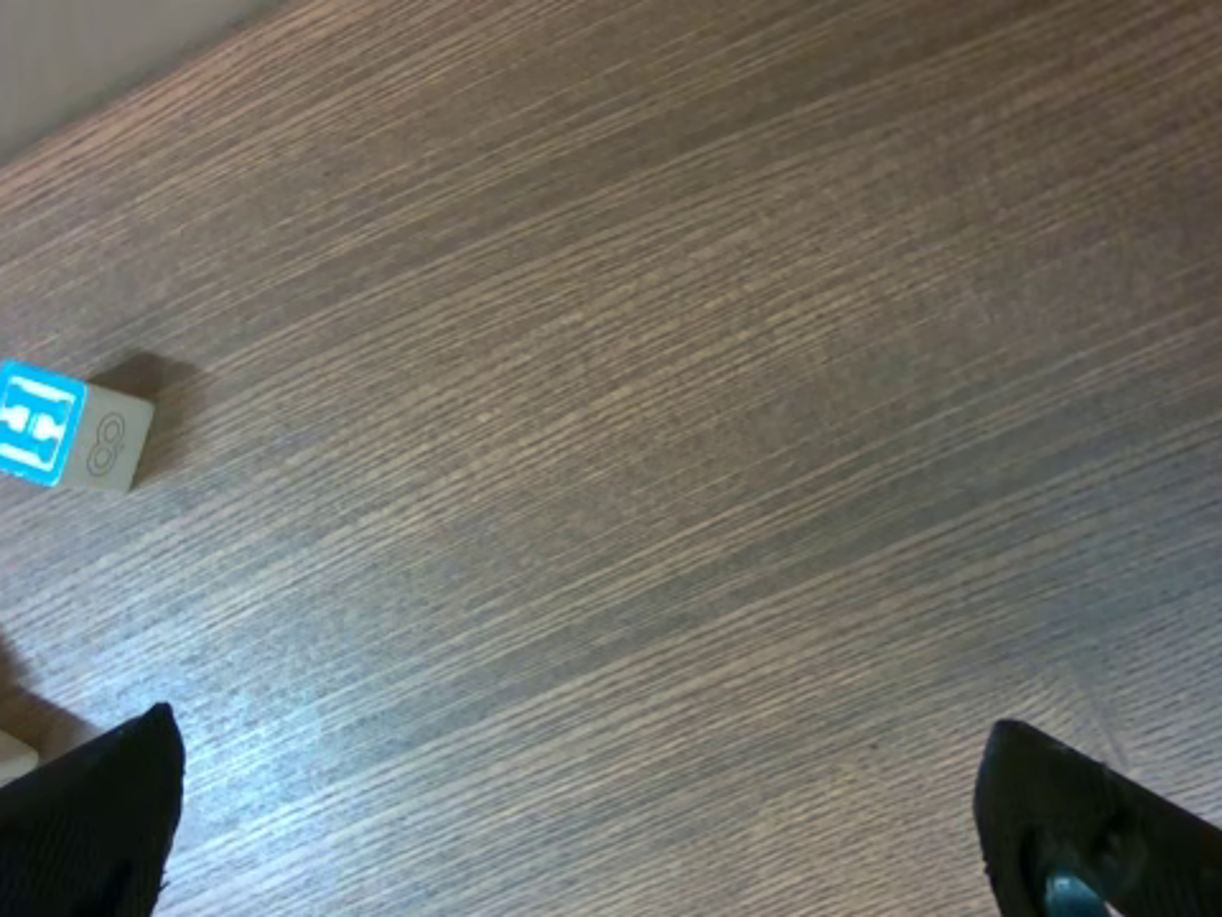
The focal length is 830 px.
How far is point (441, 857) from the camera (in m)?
0.229
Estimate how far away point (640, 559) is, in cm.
23.0
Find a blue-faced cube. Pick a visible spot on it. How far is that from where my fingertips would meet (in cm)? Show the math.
Where the fingertips would meet: pixel (578, 759), depth ≈ 9.5 cm
Blue-faced cube: pixel (64, 429), depth ≈ 22.8 cm
Forward = object depth − fingertip depth = 22.8 − 9.5 = 13.3 cm
Right of the fingertips ≈ -14.3 cm
Down from the fingertips ≈ -4.2 cm
Straight-line distance = √(forward² + right² + down²) = √(13.3² + (-14.3)² + (-4.2)²) = 20.0 cm
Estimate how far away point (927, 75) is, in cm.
23.4
